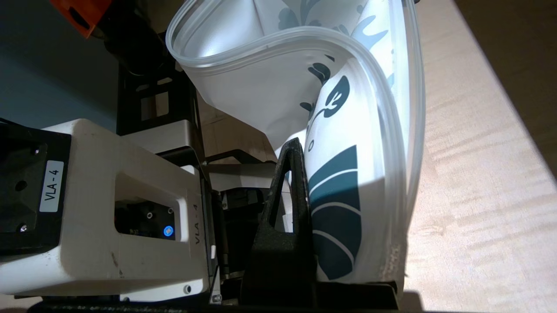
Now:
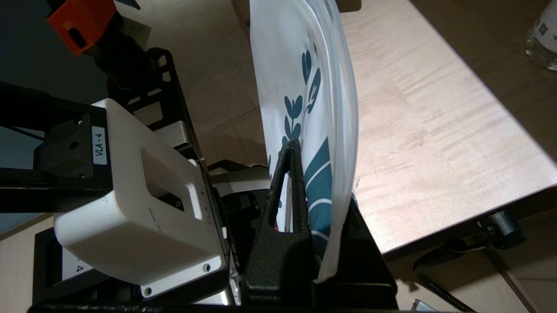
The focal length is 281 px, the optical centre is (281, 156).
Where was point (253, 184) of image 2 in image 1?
[262, 181]
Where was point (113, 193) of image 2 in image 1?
[58, 249]
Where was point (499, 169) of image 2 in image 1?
[542, 294]
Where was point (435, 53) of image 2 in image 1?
[487, 109]
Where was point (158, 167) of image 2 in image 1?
[141, 187]
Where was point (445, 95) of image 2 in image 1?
[488, 172]
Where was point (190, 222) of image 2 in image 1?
[171, 249]
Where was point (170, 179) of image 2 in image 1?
[158, 195]
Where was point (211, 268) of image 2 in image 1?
[192, 291]
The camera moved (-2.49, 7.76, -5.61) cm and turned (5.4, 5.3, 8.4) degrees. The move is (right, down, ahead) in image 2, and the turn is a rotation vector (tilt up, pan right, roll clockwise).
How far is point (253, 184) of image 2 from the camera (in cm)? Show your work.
In image 1: (262, 181)
Lens distortion: small
Corrected for the turn = (262, 181) rotated by (-5.4, -5.3, -8.4) degrees = (241, 213)
Disparity in y = 213 - 184 = 29 px
Pixels from centre = 213 - 156 = 57 px
Depth = (focal length * move down - pixels from centre * move ahead) / disparity = (281 * 7.76 - 57 * (-5.61)) / 29 = (2180.56 - (-319.77)) / 29 = 2500.33 / 29 = 86.2 cm
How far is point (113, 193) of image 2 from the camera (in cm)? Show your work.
In image 1: (58, 249)
Lens distortion: small
Corrected for the turn = (58, 249) rotated by (-5.4, -5.3, -8.4) degrees = (21, 327)
Disparity in y = 327 - 193 = 134 px
Pixels from centre = 327 - 156 = 171 px
Depth = (focal length * move down - pixels from centre * move ahead) / disparity = (281 * 7.76 - 171 * (-5.61)) / 134 = (2180.56 - (-959.31)) / 134 = 3139.87 / 134 = 23.4 cm
